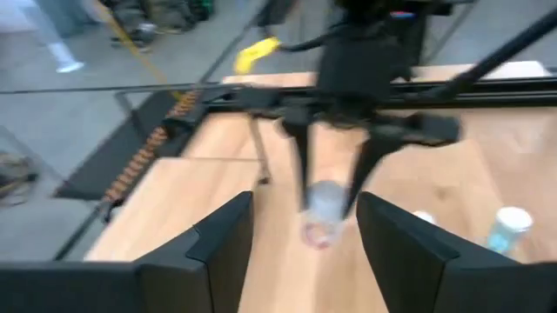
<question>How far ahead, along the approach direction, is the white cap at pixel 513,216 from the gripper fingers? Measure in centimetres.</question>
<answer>Approximately 16.0 centimetres</answer>
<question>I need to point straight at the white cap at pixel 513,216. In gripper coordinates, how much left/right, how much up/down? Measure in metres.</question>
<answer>Right by 0.235 metres / down by 0.102 metres</answer>
